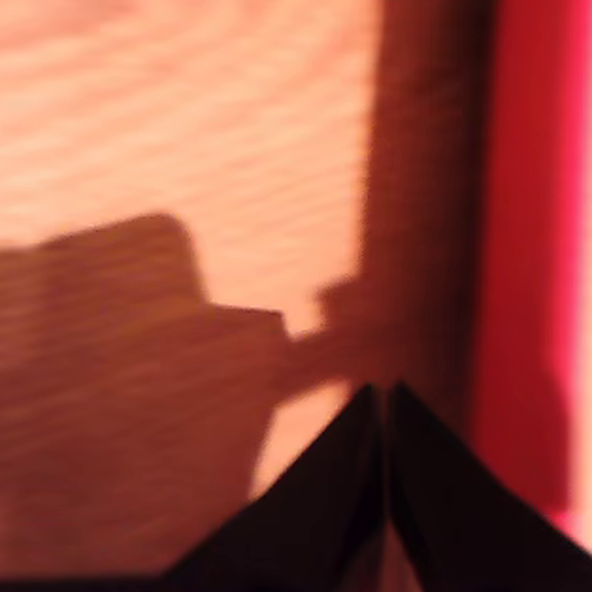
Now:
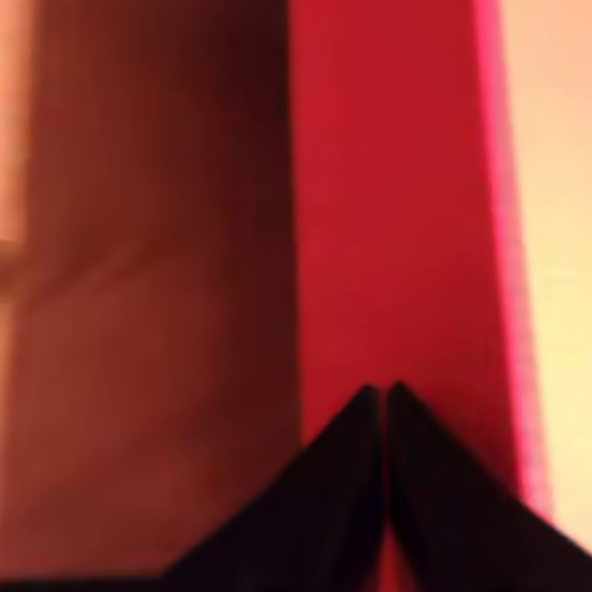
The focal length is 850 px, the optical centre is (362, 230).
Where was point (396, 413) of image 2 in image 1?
on the gripper
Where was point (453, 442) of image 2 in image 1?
on the gripper
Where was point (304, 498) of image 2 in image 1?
on the gripper
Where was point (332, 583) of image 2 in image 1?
on the gripper
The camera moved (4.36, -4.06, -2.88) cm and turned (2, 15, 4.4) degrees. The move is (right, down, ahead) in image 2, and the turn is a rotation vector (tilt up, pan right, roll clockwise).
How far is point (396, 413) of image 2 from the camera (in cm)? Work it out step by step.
Same point in image 1: it moves with the camera, so can't triangulate
Depth: about 11.9 cm
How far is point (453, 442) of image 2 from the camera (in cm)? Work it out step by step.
Same point in image 1: it moves with the camera, so can't triangulate
Depth: about 10.9 cm
